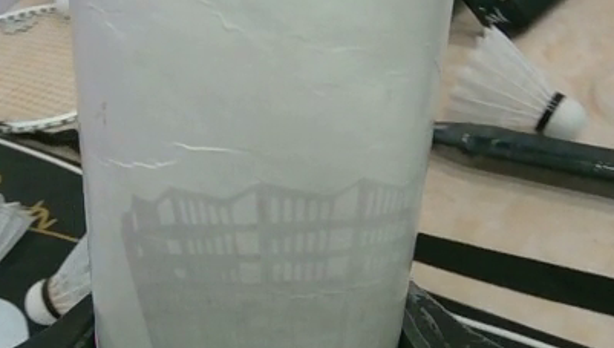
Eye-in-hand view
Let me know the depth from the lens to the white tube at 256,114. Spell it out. eight centimetres
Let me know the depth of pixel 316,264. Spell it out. nine centimetres
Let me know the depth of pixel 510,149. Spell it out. forty centimetres
